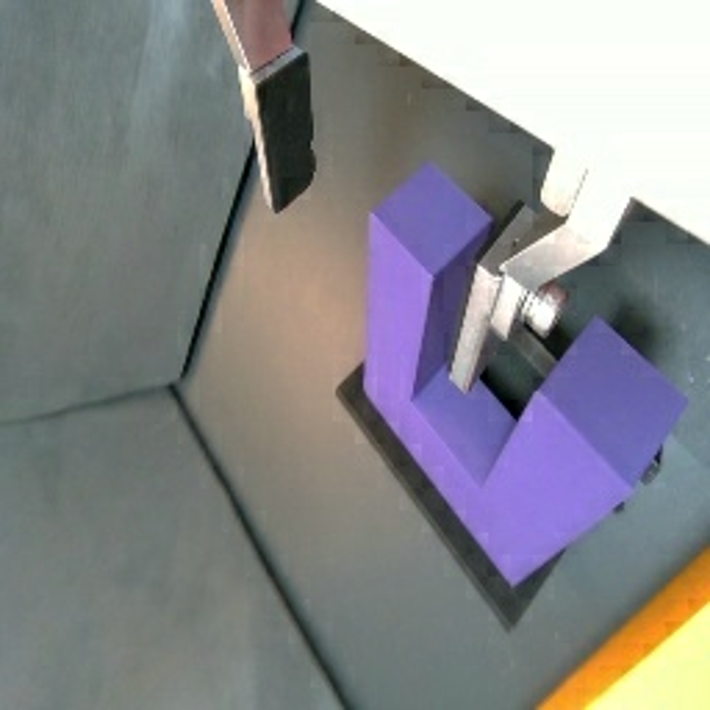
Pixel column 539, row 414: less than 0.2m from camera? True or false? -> true
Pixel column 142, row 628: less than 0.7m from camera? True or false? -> true
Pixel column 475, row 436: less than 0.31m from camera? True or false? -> true
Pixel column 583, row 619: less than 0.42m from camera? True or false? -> true
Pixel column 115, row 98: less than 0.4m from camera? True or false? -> true
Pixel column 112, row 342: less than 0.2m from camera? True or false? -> false
